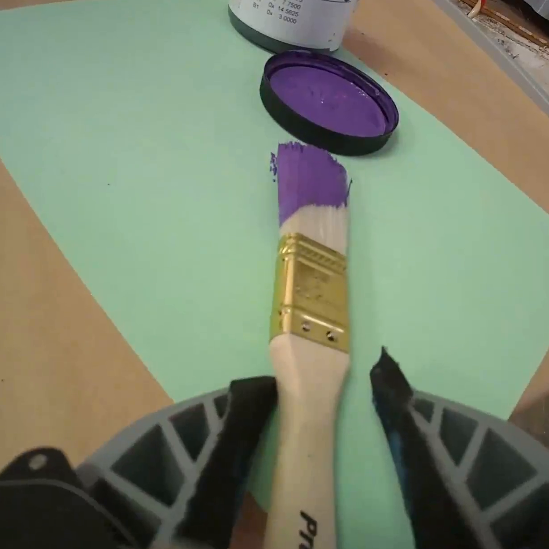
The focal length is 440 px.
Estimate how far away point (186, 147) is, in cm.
17.0
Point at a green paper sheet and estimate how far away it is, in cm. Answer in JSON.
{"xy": [139, 156], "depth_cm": 15.8}
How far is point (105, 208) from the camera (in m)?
0.14
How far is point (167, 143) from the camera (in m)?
0.17
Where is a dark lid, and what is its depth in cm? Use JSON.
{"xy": [314, 95], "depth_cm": 21.8}
